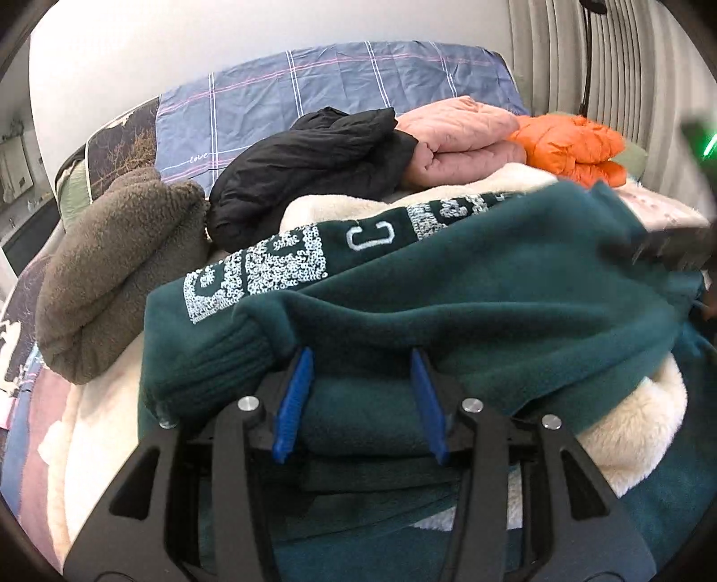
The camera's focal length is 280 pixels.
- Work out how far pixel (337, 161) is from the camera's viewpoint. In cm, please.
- 23.9 centimeters
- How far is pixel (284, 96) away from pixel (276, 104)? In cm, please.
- 4.1 centimeters
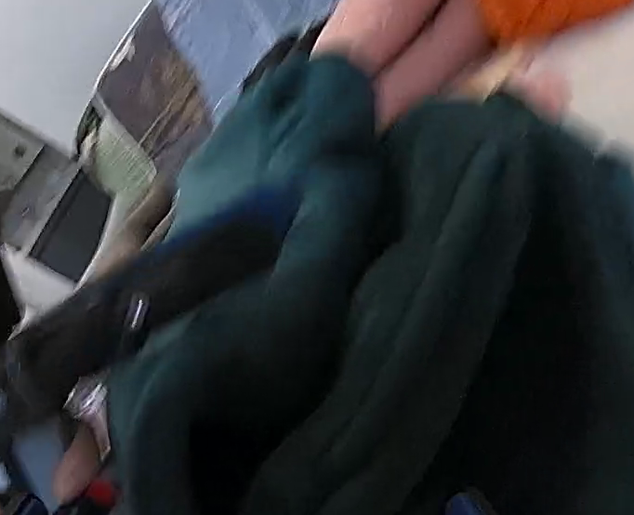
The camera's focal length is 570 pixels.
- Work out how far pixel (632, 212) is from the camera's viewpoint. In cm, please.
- 23.2 centimeters
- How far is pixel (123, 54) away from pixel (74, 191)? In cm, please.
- 219.9 centimeters
